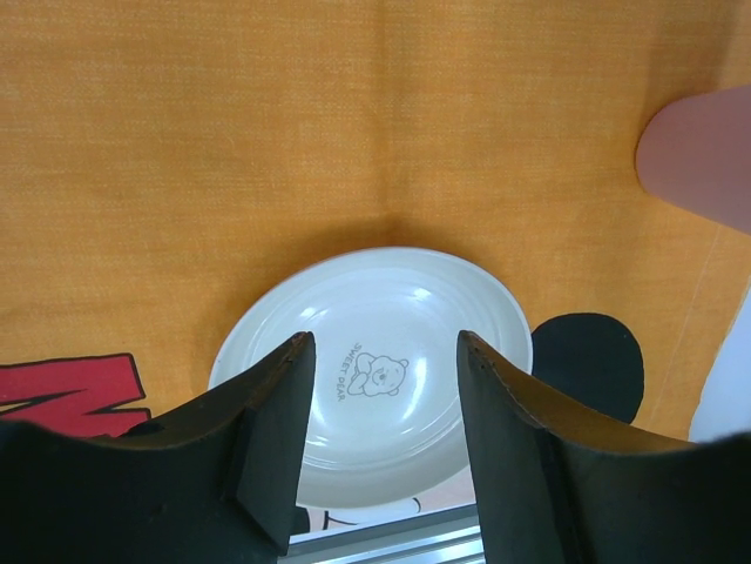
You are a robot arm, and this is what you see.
fingertip-to-plate located at (384, 311) distance (cm): 12.5
